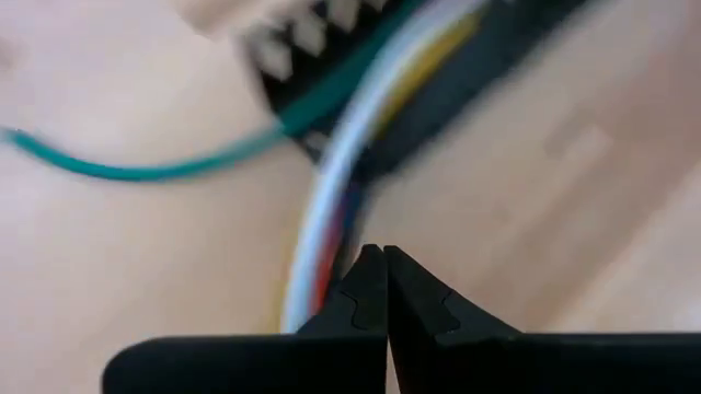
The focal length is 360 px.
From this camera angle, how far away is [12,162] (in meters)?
0.118

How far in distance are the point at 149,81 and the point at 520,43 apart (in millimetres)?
146

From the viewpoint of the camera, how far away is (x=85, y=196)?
0.120 m

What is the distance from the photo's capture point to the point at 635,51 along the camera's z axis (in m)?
0.156

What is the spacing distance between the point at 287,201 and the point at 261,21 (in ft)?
0.228

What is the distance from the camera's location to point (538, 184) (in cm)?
14.4

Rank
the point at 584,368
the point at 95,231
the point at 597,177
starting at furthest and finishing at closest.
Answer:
the point at 597,177
the point at 95,231
the point at 584,368

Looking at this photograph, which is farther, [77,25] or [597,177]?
[597,177]

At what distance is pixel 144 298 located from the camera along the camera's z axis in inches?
4.73

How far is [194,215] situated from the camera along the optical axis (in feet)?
0.409

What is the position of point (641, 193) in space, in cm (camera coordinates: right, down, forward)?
(12.4, -0.3, 15.0)

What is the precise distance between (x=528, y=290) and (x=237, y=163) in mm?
122

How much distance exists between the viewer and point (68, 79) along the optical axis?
122 mm

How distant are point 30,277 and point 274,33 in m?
0.119

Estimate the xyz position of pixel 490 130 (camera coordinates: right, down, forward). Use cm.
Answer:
(5.5, -2.8, 14.3)

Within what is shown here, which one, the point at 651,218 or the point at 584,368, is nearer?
the point at 584,368

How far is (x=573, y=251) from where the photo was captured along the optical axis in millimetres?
143

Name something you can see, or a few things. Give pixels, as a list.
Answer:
- cables (328, 187)
